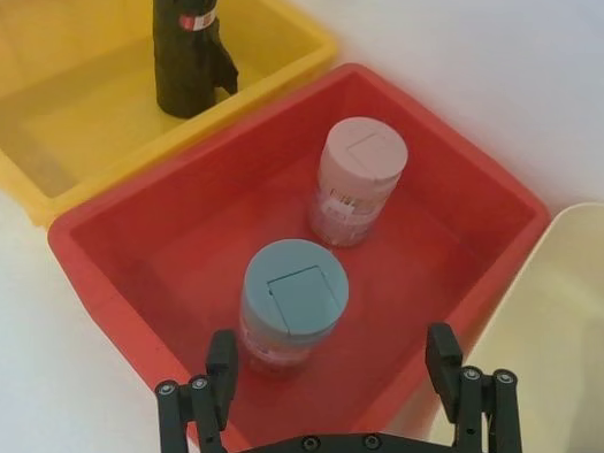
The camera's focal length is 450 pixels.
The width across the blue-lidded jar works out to 5 centimetres.
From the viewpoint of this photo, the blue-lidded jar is 20 centimetres away.
